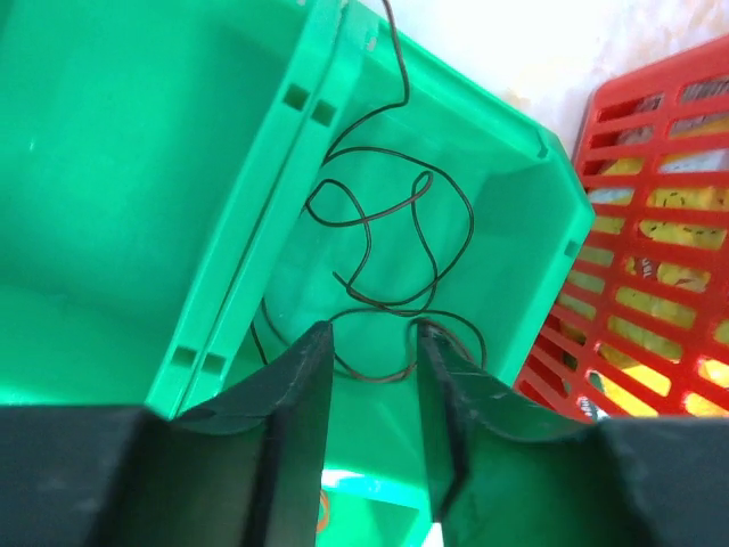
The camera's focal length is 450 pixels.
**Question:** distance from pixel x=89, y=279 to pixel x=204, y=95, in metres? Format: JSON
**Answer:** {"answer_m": 0.098}

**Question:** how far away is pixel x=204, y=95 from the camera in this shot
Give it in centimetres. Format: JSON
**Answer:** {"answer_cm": 19.5}

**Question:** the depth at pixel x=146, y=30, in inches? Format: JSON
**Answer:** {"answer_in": 7.2}

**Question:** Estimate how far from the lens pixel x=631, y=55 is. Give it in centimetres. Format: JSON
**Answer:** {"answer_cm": 25.5}

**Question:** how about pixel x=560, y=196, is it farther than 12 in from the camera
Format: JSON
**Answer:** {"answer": false}

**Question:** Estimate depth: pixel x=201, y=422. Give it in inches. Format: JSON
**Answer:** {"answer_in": 2.6}

